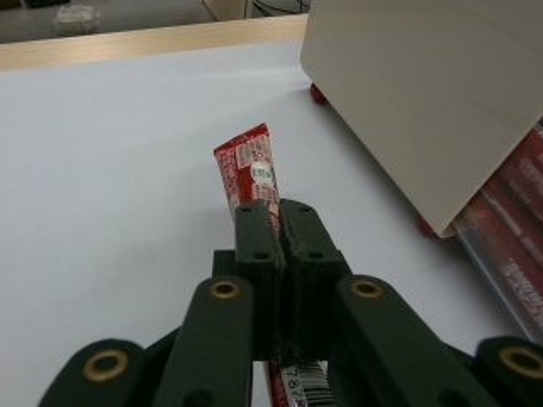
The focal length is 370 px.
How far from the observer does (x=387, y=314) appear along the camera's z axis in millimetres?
66

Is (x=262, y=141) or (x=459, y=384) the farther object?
(x=262, y=141)

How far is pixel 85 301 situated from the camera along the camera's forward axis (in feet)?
0.498

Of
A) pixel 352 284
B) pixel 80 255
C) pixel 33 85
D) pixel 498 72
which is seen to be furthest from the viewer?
pixel 33 85

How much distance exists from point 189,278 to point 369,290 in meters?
0.108

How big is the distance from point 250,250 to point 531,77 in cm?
11.2

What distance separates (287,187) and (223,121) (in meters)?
0.069

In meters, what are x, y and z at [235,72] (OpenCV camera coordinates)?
(-0.029, -0.102, 0.284)

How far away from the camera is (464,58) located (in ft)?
0.481

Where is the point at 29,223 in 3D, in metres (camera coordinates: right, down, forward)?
(-0.120, 0.010, 0.173)

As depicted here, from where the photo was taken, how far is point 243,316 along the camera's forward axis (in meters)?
0.064

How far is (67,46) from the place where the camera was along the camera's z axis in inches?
12.34

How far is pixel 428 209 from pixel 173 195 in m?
0.128

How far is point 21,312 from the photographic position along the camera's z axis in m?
0.144

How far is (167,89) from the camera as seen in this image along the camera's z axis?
25.9 centimetres

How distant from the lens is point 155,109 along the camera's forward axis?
24.2cm

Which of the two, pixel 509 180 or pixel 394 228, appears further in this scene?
pixel 394 228

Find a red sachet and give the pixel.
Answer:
(248, 172)
